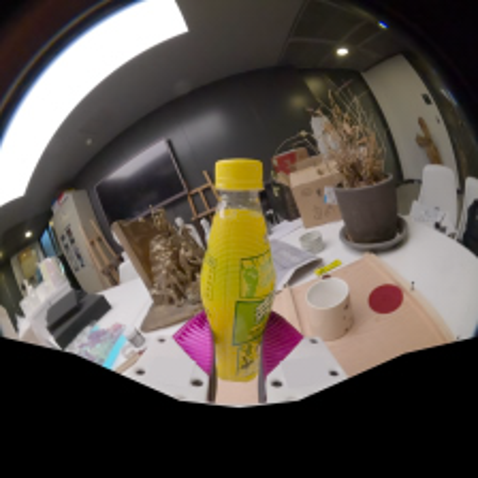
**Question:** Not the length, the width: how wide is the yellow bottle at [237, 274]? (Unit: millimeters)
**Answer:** I'd put it at 41 millimeters.

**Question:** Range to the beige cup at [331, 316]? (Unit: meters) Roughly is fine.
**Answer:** Looks like 0.27 meters.

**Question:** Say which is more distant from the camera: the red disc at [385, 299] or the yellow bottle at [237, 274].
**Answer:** The more distant is the red disc.

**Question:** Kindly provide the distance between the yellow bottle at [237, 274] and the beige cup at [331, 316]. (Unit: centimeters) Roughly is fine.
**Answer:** Looks like 26 centimeters.

